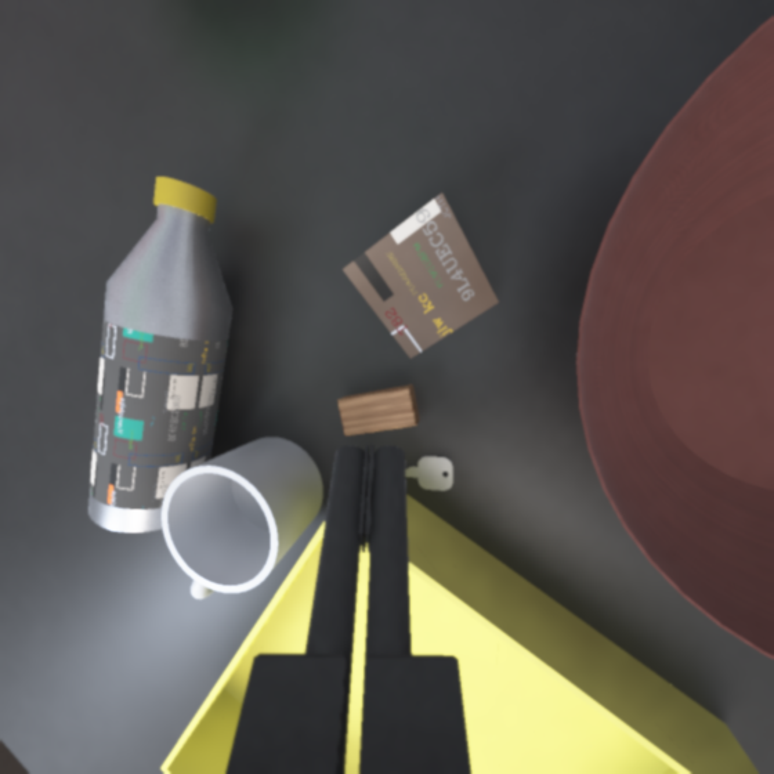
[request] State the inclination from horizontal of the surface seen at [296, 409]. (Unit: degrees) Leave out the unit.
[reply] 0
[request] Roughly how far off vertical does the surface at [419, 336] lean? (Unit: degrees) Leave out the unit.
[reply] 58
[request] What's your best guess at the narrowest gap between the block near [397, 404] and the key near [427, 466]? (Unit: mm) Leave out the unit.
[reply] 23
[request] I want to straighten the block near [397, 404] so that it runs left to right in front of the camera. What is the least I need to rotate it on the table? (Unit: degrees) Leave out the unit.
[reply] 12
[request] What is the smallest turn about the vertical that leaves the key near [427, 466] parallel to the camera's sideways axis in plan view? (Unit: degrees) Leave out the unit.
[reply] 1
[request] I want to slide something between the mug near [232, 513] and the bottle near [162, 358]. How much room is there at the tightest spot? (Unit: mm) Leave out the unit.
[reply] 4
